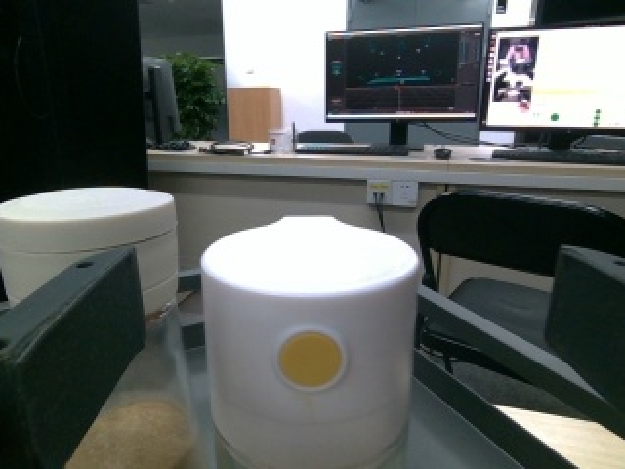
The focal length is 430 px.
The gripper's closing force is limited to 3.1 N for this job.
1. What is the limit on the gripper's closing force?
3.1 N
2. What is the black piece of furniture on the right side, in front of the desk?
It is a black chair.
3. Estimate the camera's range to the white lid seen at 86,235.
143 mm.
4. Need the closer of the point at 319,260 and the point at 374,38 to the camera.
The point at 319,260.
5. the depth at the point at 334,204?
1563 mm.
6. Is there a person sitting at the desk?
No, nobody is sitting at the desk.
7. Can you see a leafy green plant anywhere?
Yes, there is a leafy green plant in the background.
